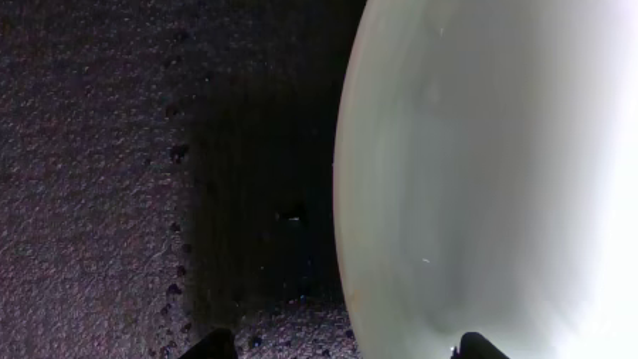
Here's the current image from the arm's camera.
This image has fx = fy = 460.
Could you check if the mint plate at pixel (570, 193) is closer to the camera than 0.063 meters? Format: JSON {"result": false}
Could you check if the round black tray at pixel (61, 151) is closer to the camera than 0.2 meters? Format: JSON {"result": true}
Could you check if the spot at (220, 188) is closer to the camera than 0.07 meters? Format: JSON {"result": false}
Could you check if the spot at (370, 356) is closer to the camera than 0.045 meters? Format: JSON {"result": false}
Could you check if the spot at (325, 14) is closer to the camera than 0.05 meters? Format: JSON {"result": false}
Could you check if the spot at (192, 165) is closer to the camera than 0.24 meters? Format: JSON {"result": true}
